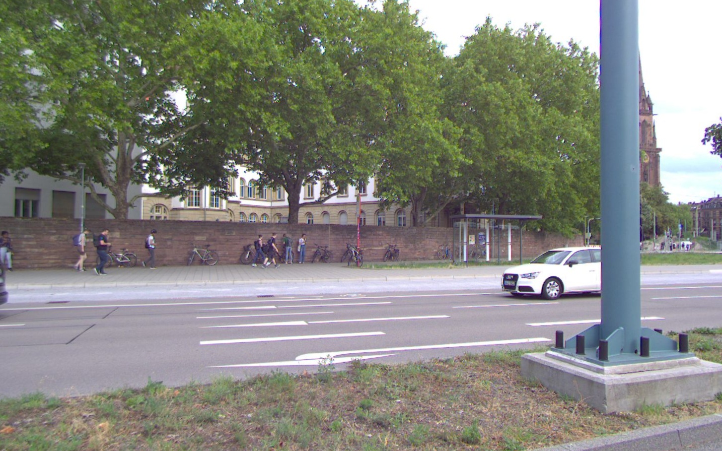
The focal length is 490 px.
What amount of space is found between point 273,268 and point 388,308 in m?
11.2

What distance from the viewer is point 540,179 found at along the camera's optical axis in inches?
1331

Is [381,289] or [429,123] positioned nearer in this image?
[381,289]

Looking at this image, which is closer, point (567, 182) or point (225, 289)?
point (225, 289)

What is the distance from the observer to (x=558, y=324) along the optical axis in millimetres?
8439

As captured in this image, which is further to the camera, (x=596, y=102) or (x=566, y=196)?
(x=566, y=196)

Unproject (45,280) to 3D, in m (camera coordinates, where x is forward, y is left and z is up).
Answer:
(16.08, 10.61, -1.77)

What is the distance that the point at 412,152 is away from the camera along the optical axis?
2798cm

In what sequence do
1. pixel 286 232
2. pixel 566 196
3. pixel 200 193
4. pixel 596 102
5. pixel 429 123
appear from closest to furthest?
pixel 596 102 < pixel 429 123 < pixel 286 232 < pixel 566 196 < pixel 200 193

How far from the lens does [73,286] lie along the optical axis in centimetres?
1579

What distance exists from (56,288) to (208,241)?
392 inches

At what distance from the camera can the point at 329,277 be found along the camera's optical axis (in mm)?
19053

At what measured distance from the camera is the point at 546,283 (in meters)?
13.6

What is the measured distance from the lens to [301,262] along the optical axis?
81.5 ft

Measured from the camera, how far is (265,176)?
34.1 meters

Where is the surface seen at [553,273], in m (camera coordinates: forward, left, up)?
(13.59, -5.26, -1.27)

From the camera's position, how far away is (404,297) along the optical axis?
43.5ft

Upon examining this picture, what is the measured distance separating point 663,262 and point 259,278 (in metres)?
21.2

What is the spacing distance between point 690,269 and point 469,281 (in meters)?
13.1

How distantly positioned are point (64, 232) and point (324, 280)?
40.6 feet

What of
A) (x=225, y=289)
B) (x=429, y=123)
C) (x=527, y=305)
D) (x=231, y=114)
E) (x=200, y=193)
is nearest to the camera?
(x=527, y=305)

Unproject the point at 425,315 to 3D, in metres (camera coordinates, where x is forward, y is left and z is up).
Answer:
(9.81, -1.29, -1.73)

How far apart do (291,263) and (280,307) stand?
43.1 ft
